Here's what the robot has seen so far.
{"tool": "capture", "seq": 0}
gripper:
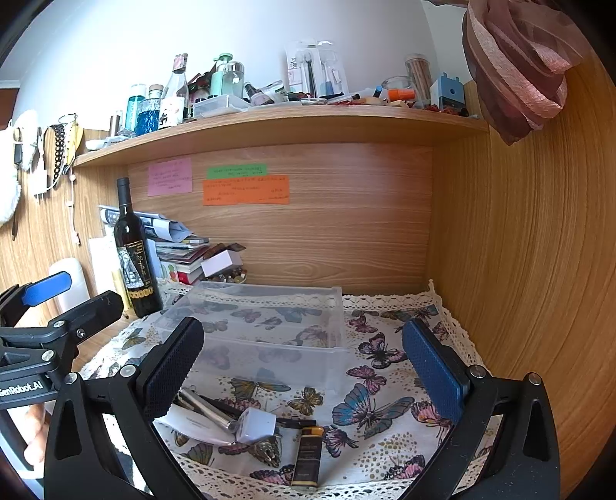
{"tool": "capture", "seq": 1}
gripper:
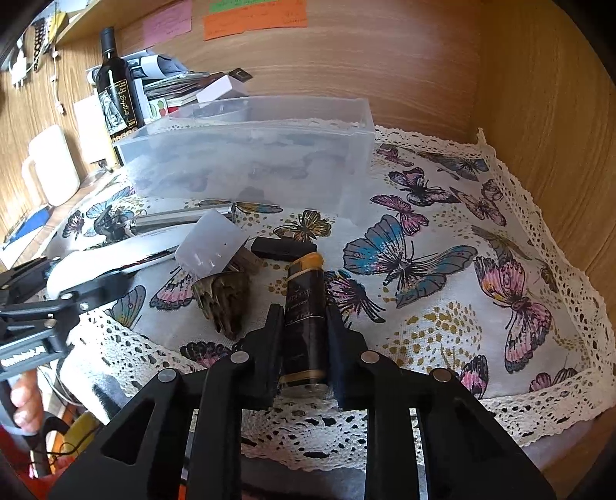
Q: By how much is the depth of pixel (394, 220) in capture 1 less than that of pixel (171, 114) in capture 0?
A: 106 millimetres.
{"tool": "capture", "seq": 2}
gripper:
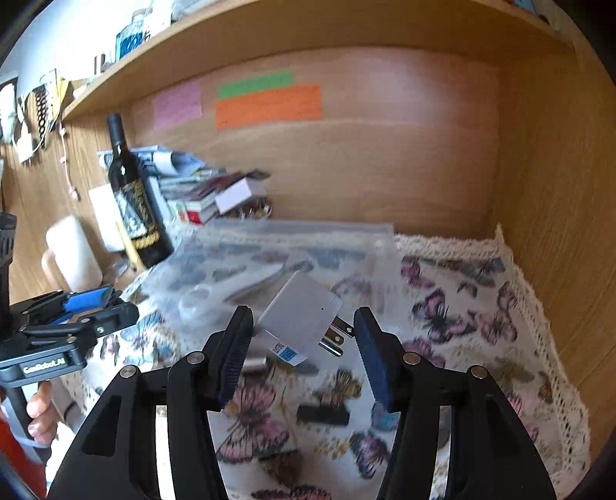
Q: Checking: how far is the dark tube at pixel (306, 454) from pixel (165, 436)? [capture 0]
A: Roughly 155 millimetres.
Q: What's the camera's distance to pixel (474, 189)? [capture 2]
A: Roughly 328 millimetres.
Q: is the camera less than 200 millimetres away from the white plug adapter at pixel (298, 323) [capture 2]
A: Yes.
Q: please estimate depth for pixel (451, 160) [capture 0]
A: Roughly 341 millimetres.
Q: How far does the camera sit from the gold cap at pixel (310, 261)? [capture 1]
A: Roughly 133 millimetres.
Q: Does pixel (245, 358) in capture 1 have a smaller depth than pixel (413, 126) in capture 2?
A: Yes.
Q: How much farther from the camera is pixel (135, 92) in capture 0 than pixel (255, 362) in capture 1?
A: 261 millimetres.
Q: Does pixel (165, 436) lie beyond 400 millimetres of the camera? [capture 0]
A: No.
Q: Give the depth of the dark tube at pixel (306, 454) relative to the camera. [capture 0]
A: Roughly 168 millimetres.
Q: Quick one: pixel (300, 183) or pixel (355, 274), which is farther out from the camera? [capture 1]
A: Pixel (300, 183).
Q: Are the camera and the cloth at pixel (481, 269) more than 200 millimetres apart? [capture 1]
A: No.
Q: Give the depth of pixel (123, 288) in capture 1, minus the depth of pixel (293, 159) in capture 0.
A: -340 millimetres.
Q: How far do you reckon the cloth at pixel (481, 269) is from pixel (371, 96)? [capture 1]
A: Roughly 361 millimetres.
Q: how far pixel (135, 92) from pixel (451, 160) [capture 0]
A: Roughly 672 millimetres.
